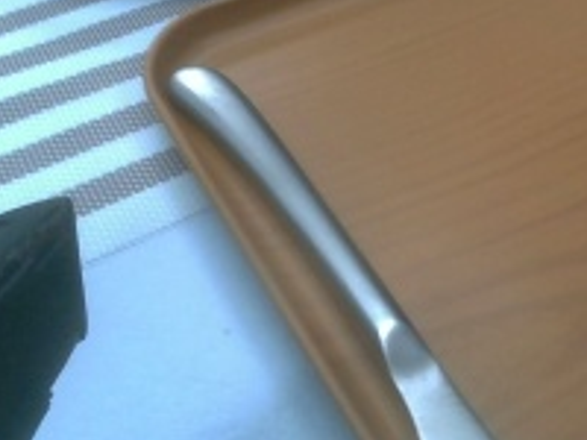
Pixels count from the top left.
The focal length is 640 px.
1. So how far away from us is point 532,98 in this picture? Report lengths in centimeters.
Close to 19.9 centimeters.
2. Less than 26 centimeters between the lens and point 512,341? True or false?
True.
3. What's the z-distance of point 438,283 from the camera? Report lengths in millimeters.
It's about 162 millimeters away.
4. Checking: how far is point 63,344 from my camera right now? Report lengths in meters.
Approximately 0.085 meters.
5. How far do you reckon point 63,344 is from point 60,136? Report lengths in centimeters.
~12.1 centimeters
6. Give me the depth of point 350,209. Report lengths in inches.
6.9 inches, roughly.
